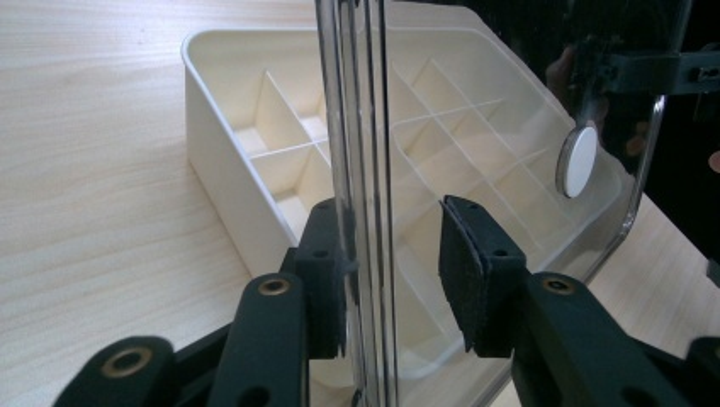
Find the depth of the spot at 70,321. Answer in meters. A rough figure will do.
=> 0.17 meters
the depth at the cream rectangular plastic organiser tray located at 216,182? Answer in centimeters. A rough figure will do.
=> 20 centimeters
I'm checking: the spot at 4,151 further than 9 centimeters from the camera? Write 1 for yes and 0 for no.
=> 1
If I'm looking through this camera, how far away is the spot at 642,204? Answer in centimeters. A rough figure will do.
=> 48 centimeters
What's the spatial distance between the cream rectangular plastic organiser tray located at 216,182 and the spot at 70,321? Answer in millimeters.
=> 92 millimeters
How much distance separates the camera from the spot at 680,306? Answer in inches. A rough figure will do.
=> 15 inches
